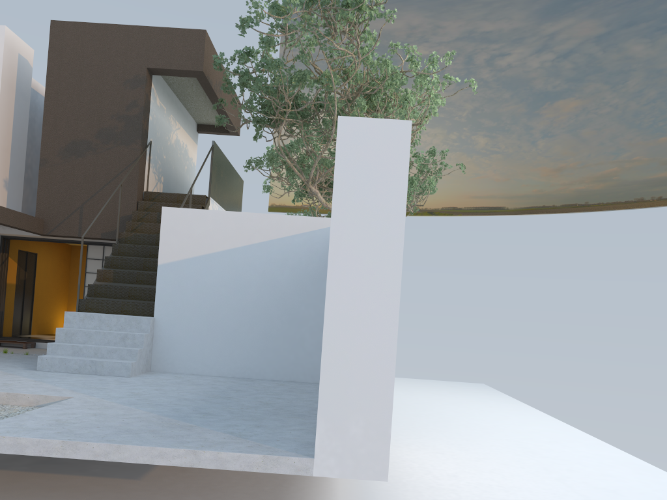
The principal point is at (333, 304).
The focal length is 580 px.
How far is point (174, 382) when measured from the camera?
6.86 m

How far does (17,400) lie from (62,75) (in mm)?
6978

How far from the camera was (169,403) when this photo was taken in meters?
5.38

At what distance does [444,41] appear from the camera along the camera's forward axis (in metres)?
20.9

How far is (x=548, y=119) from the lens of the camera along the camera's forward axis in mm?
19153

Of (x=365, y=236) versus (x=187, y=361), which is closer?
(x=365, y=236)

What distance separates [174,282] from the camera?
7805 millimetres

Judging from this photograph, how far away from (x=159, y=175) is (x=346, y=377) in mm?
8662

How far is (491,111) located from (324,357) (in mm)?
18740

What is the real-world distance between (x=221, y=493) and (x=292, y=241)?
3.67 metres

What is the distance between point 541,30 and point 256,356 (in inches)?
682

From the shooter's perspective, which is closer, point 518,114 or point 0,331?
point 0,331

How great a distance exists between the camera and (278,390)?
681cm

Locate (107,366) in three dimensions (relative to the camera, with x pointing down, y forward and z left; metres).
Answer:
(0.77, 7.04, 2.76)

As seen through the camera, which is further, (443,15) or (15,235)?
(443,15)

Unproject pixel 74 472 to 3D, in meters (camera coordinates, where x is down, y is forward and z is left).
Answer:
(1.63, 5.54, 2.49)

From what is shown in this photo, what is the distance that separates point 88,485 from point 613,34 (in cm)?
1973

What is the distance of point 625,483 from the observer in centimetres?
657

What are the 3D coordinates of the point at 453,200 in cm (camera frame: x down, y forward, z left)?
(-373, 2059, -428)

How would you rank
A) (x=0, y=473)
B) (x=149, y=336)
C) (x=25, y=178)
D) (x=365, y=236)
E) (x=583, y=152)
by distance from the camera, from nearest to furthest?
1. (x=365, y=236)
2. (x=0, y=473)
3. (x=149, y=336)
4. (x=25, y=178)
5. (x=583, y=152)

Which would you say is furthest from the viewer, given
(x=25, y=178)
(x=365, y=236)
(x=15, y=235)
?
(x=25, y=178)

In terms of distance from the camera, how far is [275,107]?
9527 millimetres

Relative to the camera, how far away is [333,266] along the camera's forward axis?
3754 millimetres
